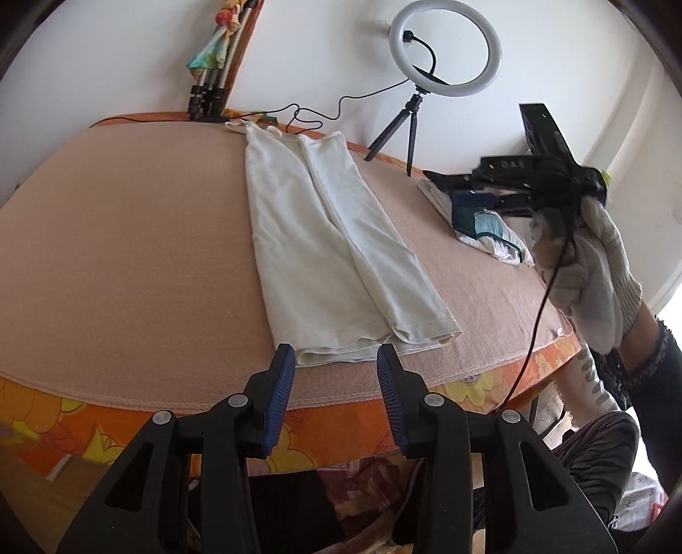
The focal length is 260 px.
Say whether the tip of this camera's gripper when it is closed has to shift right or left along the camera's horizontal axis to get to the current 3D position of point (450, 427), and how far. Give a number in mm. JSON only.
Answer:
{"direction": "right", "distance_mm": 33}

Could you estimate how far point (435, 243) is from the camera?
1.273 feet

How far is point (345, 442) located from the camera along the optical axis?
0.150 meters

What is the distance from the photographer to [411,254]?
306 millimetres

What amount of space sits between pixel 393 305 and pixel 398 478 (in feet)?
1.550

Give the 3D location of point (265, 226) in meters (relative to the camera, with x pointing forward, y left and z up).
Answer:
(0.248, 0.070, 0.055)

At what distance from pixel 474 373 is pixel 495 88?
81.5 cm

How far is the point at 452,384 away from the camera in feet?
0.708

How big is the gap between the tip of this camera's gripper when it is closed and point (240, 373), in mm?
71

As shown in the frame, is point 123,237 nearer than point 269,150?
Yes

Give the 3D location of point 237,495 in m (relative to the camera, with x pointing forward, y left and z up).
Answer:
(0.041, 0.022, -0.047)

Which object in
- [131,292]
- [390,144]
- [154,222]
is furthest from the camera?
[390,144]

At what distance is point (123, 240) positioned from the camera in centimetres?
17.9

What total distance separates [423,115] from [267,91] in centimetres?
41.7

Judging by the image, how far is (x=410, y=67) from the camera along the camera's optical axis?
0.406 meters

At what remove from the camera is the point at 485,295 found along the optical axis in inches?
13.92

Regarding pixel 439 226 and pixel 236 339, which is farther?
pixel 439 226

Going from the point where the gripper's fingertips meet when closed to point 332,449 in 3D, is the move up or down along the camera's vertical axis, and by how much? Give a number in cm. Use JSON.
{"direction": "down", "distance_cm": 7.3}

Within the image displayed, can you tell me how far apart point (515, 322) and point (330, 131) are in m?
0.596

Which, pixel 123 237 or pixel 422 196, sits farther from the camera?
pixel 422 196

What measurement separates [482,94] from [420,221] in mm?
552

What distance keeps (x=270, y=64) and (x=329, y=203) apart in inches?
16.49

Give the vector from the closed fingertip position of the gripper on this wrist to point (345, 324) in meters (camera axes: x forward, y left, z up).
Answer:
(0.076, -0.007, 0.001)

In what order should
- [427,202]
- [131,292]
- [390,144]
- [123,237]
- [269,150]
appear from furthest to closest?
[390,144] > [427,202] > [269,150] > [123,237] > [131,292]

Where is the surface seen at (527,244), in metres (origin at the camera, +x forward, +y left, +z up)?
(0.728, -0.664, 0.132)

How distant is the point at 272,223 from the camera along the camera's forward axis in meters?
0.257

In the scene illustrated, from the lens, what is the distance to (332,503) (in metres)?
0.371
